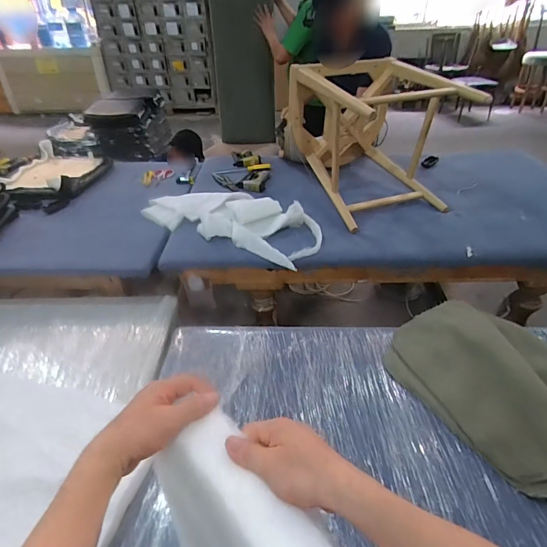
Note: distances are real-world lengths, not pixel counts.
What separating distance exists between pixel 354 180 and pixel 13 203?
60.01 inches

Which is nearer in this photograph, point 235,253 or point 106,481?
point 106,481

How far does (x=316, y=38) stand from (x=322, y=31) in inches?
2.03

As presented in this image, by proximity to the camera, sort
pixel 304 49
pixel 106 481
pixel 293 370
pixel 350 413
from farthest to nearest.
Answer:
1. pixel 304 49
2. pixel 293 370
3. pixel 350 413
4. pixel 106 481

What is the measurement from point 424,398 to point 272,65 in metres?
2.27

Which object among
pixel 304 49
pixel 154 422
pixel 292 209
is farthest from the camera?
pixel 304 49

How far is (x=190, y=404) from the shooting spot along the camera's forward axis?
453mm

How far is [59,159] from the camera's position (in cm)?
196.6

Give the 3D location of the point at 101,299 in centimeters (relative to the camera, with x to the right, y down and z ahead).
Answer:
(-61.7, 9.4, 136.7)

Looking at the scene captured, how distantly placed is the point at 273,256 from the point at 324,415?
1.769 ft

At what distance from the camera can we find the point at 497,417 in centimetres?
88.3

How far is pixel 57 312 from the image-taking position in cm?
132.5

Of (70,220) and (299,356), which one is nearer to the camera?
(299,356)

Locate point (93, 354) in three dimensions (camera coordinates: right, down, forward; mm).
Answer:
(-536, 243, 1137)

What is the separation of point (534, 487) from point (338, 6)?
82.30 inches

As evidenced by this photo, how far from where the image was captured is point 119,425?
1.357ft

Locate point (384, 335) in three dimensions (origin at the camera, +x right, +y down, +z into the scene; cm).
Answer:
(33.4, 18.6, 114.7)

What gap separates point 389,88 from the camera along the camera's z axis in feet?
5.17

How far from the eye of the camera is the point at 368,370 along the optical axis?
41.38 inches

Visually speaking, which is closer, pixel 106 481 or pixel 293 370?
pixel 106 481

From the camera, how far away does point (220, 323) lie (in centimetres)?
208.1

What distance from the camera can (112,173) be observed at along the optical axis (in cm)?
193.1

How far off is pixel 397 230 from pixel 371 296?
0.84 meters
